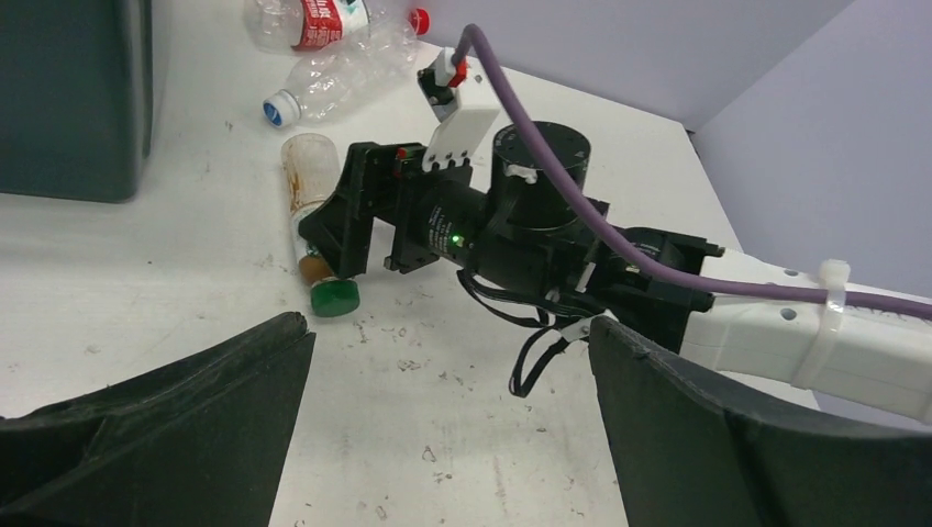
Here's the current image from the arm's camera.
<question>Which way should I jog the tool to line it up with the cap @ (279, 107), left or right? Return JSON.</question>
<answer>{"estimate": "left"}</answer>
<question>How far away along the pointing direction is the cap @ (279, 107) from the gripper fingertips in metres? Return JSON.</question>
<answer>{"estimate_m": 0.335}</answer>
